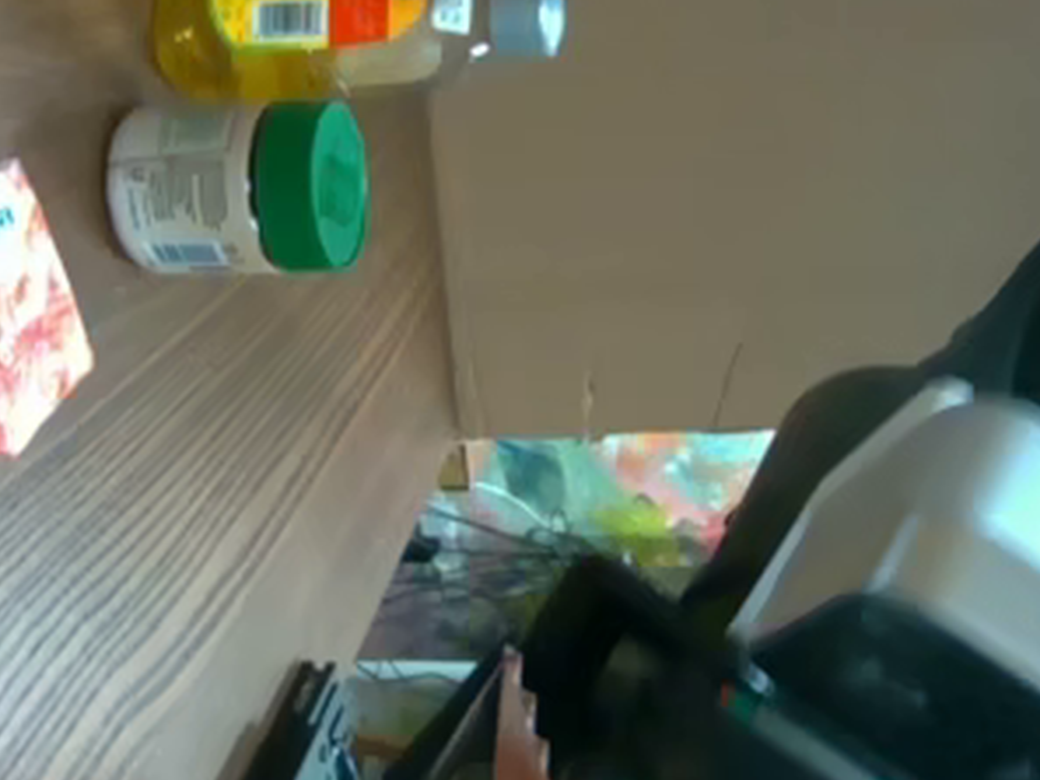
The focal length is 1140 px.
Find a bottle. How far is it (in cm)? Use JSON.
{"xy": [288, 26], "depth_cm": 45.2}
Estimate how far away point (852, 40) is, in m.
0.797
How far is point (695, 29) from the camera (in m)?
0.805
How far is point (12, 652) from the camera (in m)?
0.372
